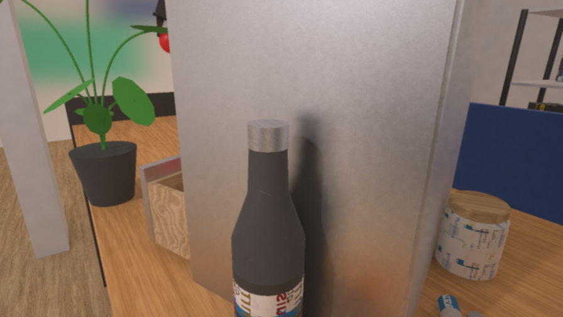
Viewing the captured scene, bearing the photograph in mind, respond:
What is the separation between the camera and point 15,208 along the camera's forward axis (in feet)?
7.176

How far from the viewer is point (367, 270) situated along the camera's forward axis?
245mm

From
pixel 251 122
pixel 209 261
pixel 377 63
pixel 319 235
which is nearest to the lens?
pixel 377 63

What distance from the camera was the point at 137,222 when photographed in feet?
1.732

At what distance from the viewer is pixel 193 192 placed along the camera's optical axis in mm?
343

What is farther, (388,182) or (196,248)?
(196,248)

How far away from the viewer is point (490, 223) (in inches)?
14.58

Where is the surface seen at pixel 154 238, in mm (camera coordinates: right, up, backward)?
(-188, -118, -452)

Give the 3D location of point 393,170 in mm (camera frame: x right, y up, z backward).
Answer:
(78, -8, -211)

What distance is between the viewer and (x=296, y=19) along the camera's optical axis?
0.221 meters

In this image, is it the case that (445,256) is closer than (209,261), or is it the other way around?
(209,261)

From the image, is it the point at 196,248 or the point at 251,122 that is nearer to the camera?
the point at 251,122

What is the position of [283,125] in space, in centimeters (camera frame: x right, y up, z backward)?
(0.2, 2.3, -21.2)

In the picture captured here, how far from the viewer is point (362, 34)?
7.83 inches

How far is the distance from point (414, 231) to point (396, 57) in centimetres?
11.9

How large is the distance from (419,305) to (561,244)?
0.304 metres

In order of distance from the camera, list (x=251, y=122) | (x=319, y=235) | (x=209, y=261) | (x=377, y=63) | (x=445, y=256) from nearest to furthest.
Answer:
(x=377, y=63)
(x=251, y=122)
(x=319, y=235)
(x=209, y=261)
(x=445, y=256)

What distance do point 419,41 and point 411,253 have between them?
0.144 meters

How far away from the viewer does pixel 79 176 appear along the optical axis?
55.6 centimetres

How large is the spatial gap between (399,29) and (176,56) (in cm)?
21.0

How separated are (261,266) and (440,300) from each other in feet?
0.806

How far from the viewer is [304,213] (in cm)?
26.4

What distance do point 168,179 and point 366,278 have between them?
1.022ft
